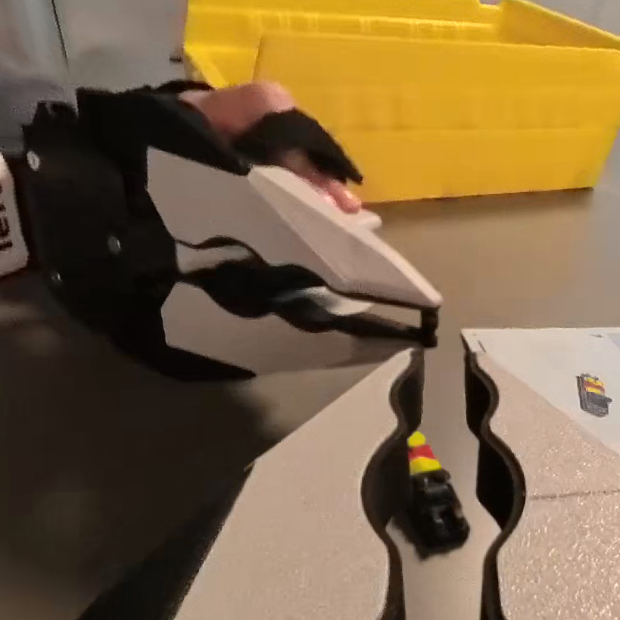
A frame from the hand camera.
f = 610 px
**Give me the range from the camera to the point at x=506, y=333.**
306 millimetres or so.

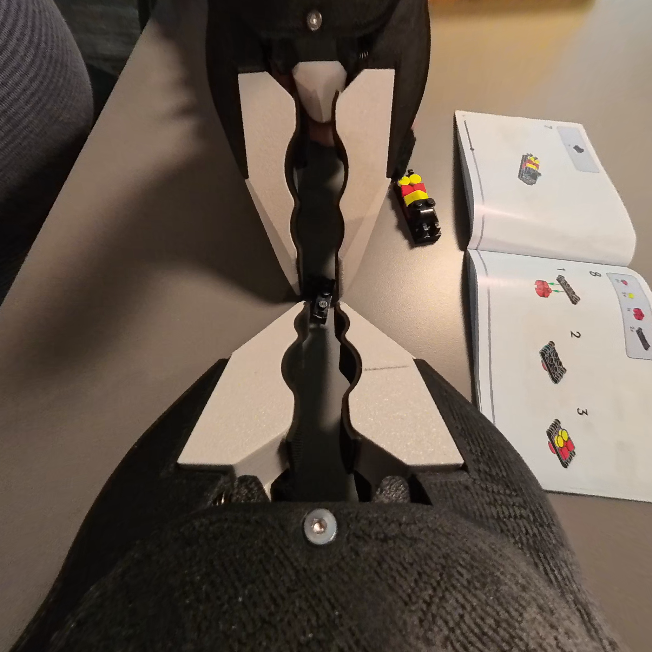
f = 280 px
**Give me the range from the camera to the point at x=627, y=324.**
162 millimetres or so.

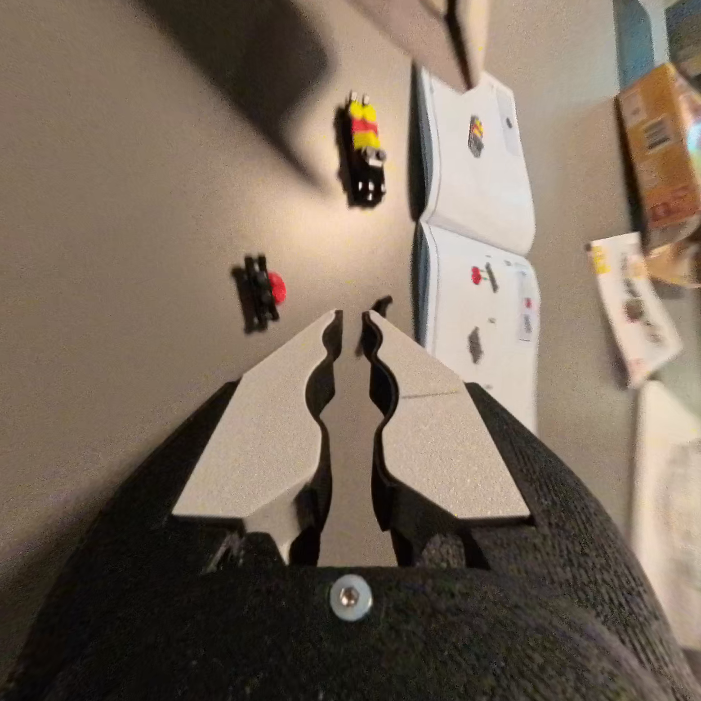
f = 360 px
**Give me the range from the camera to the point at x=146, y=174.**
139 millimetres or so.

